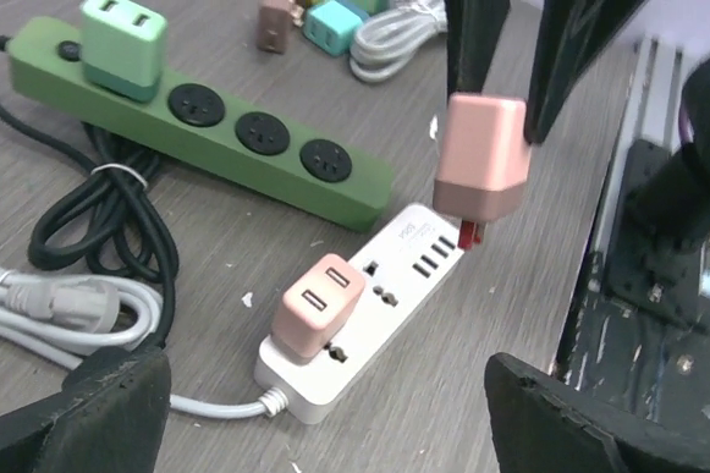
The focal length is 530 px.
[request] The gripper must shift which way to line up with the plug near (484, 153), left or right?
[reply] right
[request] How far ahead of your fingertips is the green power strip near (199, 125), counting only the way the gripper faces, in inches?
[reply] 8 in or so.
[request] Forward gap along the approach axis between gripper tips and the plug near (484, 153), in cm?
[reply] 8 cm in the pointing direction.
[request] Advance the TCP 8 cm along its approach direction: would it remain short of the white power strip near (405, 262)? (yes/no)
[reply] yes
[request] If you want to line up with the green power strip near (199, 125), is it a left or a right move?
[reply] Left.
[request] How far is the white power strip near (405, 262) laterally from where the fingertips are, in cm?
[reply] Best guess: 5 cm to the right.
